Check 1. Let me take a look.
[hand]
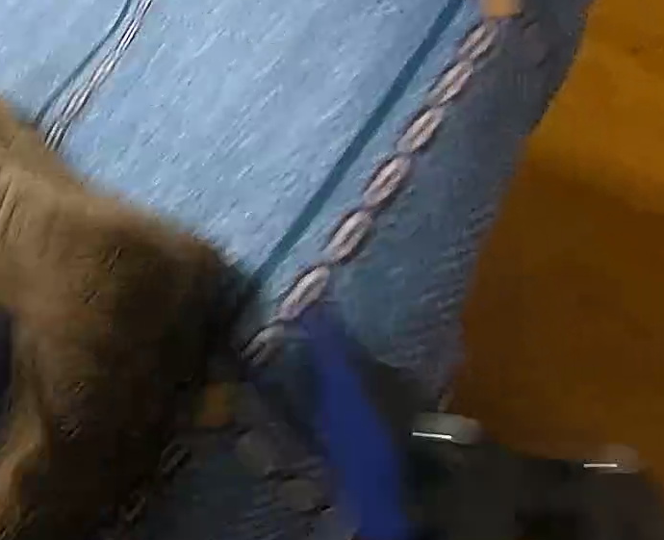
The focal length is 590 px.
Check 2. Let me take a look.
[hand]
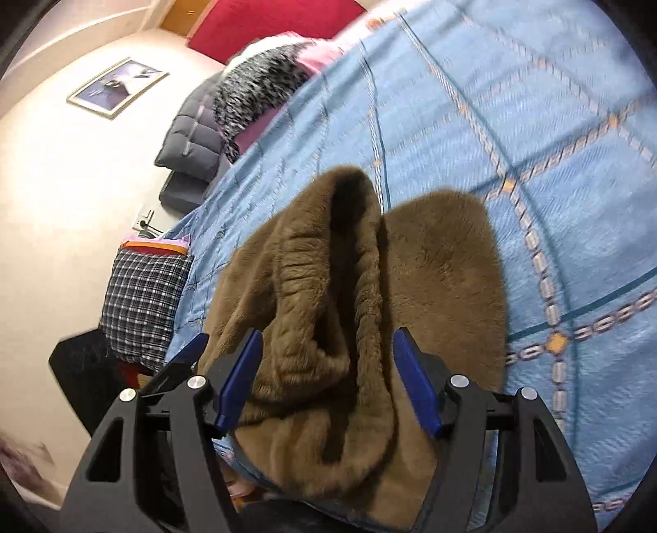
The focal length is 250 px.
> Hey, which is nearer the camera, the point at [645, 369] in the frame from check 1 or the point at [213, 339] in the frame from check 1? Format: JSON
{"result": "point at [213, 339] in the frame from check 1"}
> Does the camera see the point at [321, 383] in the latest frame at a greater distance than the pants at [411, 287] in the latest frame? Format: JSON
{"result": false}
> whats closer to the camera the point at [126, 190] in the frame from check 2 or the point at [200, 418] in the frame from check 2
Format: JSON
{"result": "point at [200, 418] in the frame from check 2"}
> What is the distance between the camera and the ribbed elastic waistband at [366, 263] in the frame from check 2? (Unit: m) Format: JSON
{"result_m": 0.166}
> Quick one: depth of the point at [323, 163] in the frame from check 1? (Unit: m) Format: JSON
{"result_m": 0.154}
